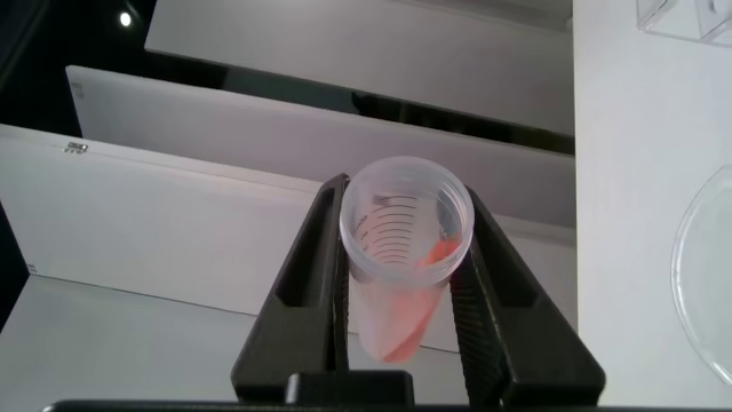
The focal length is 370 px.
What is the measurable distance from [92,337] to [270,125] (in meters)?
0.781

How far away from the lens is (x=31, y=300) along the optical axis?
3.480 ft

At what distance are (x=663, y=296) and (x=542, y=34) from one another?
5.080ft

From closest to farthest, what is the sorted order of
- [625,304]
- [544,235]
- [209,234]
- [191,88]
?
1. [625,304]
2. [544,235]
3. [209,234]
4. [191,88]

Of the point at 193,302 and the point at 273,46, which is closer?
the point at 193,302

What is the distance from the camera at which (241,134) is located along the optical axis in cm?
105.9

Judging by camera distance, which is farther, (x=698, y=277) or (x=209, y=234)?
(x=209, y=234)

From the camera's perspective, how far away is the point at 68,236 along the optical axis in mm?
1001

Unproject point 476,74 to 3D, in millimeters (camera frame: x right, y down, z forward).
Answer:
(465, -513, 1457)

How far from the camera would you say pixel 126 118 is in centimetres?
106.8

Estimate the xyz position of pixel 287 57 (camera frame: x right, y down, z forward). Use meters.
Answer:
(-0.272, -0.562, 1.412)

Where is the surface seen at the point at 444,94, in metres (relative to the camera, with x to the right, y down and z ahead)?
(0.334, -0.430, 1.439)

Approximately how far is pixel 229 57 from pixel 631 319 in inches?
58.32

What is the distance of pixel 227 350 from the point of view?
1.030 m

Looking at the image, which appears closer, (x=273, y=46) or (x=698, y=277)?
(x=698, y=277)

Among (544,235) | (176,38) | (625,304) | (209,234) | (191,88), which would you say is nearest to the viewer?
(625,304)

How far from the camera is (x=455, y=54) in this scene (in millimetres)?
1459

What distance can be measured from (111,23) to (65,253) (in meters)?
1.362

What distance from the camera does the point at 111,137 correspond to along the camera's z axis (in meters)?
1.096

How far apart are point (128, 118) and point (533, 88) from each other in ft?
4.723

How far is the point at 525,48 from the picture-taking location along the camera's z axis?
1479mm

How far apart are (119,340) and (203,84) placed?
0.987 meters

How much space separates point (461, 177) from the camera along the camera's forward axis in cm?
105.4
